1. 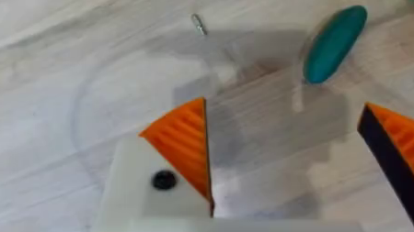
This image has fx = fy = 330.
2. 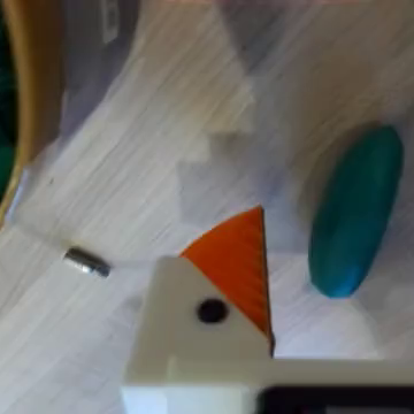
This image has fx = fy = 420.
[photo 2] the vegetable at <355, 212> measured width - 0.03 m
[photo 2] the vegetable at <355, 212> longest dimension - 0.09 m
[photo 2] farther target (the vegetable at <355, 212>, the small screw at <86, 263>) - the small screw
